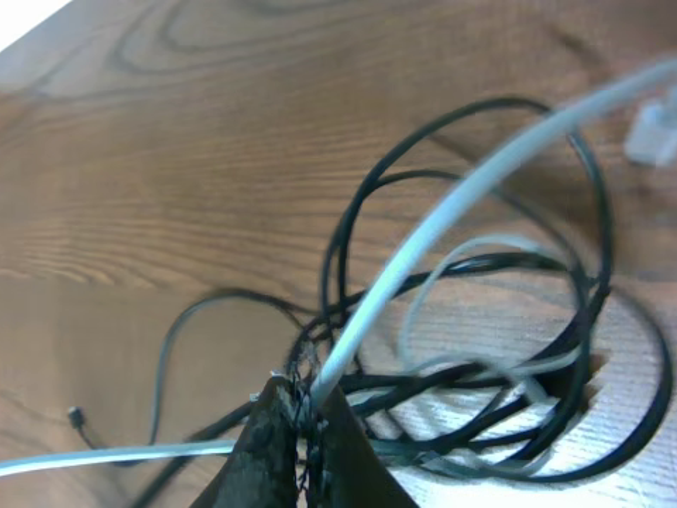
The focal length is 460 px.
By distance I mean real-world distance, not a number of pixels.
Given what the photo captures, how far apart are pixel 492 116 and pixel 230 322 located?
0.836 feet

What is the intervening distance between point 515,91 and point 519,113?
0.043ft

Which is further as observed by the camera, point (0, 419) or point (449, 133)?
point (0, 419)

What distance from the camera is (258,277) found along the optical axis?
14.51 inches

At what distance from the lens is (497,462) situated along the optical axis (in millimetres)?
271

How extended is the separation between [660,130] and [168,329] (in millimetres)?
399

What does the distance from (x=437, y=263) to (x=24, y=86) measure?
2.124 feet

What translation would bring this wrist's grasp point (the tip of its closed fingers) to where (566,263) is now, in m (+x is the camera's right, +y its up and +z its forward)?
(0.128, 0.030, 0.158)

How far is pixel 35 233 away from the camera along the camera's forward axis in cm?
59.2

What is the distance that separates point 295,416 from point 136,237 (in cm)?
43.5

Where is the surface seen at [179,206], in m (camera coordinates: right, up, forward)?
(-0.151, 0.045, 0.421)

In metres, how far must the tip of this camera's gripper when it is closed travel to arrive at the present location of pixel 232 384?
0.314

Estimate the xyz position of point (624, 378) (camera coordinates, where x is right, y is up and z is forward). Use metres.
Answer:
(0.139, -0.061, 0.240)

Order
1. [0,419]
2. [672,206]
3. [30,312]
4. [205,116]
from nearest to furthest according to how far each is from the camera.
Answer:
[672,206]
[205,116]
[30,312]
[0,419]

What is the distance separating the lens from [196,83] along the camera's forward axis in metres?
0.406

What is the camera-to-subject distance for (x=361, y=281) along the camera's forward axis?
0.318 m

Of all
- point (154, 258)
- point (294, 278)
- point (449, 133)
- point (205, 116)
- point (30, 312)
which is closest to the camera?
point (449, 133)

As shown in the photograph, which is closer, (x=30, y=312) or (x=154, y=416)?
(x=154, y=416)

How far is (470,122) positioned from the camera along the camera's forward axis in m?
0.277

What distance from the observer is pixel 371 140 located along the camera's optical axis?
1.023 feet

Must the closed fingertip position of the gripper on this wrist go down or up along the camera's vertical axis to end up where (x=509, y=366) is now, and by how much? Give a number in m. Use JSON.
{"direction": "down", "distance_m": 0.029}

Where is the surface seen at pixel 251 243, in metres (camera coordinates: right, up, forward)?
(-0.072, 0.009, 0.372)

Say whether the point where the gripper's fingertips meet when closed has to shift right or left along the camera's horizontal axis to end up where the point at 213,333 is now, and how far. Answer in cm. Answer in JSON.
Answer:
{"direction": "left", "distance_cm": 10.1}

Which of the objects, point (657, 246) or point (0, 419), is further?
point (0, 419)

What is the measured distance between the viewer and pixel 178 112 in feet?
1.379

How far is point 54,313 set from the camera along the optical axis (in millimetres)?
564

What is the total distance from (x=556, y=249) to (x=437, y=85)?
11.9cm
